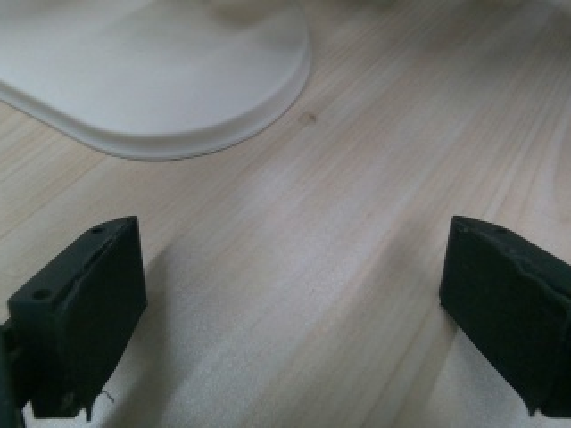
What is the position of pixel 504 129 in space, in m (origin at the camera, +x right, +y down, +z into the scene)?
(0.074, -0.029, 0.137)

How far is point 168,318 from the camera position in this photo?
100 millimetres

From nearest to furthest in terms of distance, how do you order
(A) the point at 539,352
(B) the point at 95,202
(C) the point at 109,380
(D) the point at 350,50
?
(A) the point at 539,352, (C) the point at 109,380, (B) the point at 95,202, (D) the point at 350,50

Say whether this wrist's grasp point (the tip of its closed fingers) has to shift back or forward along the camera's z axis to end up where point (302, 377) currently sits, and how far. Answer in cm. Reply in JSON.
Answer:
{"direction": "back", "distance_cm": 2.0}

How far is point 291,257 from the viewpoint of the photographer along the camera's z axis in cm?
11.0

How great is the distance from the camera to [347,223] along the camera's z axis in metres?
0.12

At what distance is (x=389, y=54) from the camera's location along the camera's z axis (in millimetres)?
155

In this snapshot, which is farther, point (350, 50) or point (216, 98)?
point (350, 50)

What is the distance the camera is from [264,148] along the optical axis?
0.13 m

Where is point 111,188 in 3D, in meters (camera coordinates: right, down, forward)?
(-0.054, -0.008, 0.117)

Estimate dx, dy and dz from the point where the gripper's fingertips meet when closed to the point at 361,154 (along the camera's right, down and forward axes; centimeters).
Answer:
(2.4, -2.7, 1.6)

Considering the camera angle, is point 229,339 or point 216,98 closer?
point 229,339

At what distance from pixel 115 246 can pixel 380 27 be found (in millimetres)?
143

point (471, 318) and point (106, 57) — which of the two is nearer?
point (471, 318)

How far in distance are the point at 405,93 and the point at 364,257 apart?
69 mm

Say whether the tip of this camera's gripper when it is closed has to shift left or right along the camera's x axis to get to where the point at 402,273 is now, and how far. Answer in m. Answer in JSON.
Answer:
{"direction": "right", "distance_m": 0.031}

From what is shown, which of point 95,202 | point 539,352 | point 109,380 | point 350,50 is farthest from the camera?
point 350,50

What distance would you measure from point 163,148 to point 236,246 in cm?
4.0

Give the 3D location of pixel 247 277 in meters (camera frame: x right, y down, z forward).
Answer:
(-0.011, 0.017, 0.106)

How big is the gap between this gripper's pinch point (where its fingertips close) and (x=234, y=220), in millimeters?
17

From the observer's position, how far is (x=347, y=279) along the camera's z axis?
0.352 feet

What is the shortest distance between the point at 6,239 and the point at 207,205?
60 millimetres

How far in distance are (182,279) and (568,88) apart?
152 millimetres

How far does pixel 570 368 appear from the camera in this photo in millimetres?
65

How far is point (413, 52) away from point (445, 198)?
0.225 ft

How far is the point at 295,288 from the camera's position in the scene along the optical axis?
105 millimetres

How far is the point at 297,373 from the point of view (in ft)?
0.31
